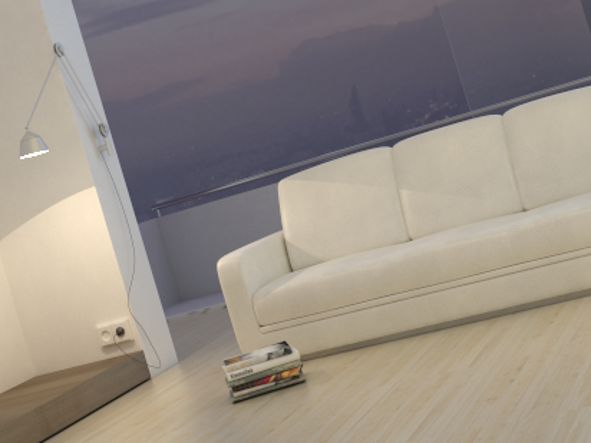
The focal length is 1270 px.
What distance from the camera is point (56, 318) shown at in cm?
705

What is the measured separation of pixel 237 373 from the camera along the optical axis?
539 cm

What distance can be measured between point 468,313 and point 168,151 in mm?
8216

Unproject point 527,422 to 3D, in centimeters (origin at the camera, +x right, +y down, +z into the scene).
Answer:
(66, 57, 374)

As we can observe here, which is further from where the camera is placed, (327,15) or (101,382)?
(327,15)

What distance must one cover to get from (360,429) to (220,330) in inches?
158

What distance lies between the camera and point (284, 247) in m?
6.56

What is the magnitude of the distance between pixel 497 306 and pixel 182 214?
5495mm

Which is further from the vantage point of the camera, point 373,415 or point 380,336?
point 380,336

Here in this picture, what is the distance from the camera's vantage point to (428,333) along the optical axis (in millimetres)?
5765

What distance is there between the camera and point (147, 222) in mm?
10677

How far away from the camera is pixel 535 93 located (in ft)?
28.2

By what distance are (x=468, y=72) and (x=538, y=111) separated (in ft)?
8.69

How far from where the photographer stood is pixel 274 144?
13925mm

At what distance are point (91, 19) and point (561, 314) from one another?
904 centimetres

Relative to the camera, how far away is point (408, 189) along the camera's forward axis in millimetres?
6306

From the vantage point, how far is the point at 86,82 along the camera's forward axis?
7.06m

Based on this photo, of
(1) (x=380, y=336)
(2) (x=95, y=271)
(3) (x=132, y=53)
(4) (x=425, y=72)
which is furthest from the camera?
(4) (x=425, y=72)

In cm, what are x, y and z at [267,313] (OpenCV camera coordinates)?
(-13, 43, 600)

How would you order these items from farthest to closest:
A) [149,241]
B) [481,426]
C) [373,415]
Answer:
[149,241]
[373,415]
[481,426]

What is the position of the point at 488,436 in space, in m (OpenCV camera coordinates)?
(0.55, 0.61, 3.70)

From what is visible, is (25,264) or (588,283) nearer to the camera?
(588,283)

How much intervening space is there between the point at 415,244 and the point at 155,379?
1.77 m
